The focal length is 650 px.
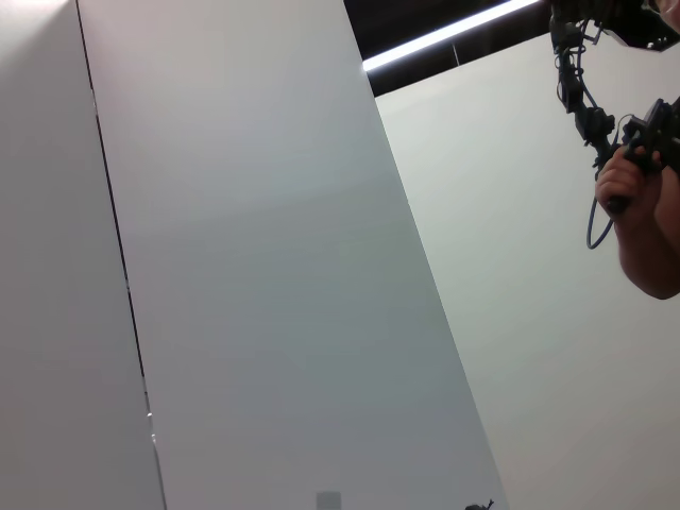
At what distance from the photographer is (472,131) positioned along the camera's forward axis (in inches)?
92.16

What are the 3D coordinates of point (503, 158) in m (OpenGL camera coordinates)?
(0.596, 0.349, -2.280)

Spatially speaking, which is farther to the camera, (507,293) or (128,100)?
(507,293)

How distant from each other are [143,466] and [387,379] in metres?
0.321

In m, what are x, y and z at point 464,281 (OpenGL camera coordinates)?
(0.443, -0.078, -2.178)

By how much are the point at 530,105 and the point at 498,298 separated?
2.352ft

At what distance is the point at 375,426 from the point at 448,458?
9.3cm

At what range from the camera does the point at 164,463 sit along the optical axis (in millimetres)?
834

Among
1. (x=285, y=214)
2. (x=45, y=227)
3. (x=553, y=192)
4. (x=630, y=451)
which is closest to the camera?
(x=45, y=227)

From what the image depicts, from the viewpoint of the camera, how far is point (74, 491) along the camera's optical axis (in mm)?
676

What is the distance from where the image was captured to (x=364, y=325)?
0.827 metres

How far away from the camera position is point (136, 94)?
100.8cm

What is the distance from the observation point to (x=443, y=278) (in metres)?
2.198

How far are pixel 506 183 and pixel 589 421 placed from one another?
82.2cm

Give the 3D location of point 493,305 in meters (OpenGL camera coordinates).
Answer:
(0.526, -0.156, -2.129)

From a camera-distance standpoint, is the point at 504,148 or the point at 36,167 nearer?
the point at 36,167

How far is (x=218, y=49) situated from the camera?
0.996 meters

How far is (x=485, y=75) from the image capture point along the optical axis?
7.871 ft

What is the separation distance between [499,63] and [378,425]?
193.9 centimetres

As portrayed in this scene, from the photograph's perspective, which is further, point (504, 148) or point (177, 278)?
point (504, 148)

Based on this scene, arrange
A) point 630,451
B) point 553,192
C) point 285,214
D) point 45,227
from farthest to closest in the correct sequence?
point 553,192 → point 630,451 → point 285,214 → point 45,227

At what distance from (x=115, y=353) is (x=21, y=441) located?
8.73 inches

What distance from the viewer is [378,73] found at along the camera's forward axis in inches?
141.25
